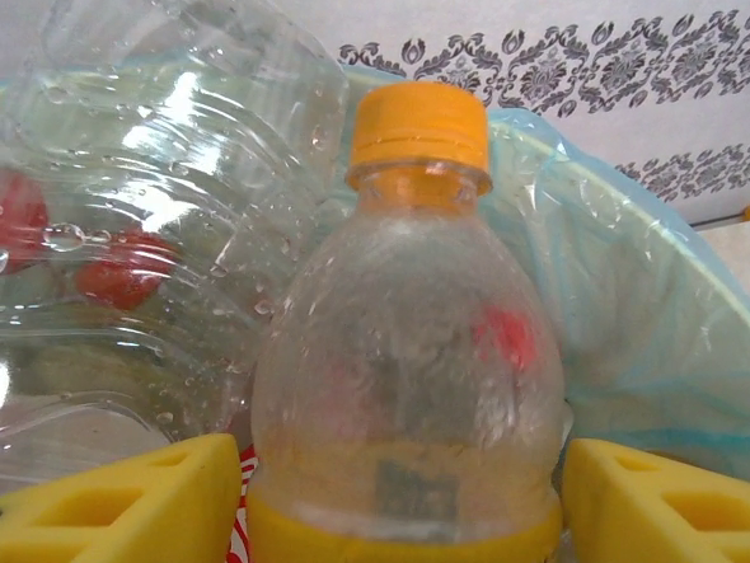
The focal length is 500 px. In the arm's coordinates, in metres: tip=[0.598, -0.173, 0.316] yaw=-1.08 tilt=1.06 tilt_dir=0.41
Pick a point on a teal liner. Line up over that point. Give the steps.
Teal liner: pixel (636, 300)
Spot straight below the gripper: (402, 461)
Error right in the picture ≈ 0.067 m
Error up in the picture ≈ 0.048 m
Picture right, in the arm's axes = (cos(yaw), sin(yaw)) = (cos(-1.08), sin(-1.08)) = (0.471, -0.882)
Picture up, in the arm's axes = (-sin(yaw), cos(yaw)) = (0.882, 0.471)
Move = error right × picture right + error up × picture up = 0.067 × (0.471, -0.882) + 0.048 × (0.882, 0.471) = (0.074, -0.036) m
New position = tip + move = (0.598, -0.173) + (0.074, -0.036) = (0.672, -0.209) m
Length of the move = √(0.074² + (-0.036)²) = 0.082 m
Already lined up (within 0.02 m)? 0.082 ≥ 0.02, so no
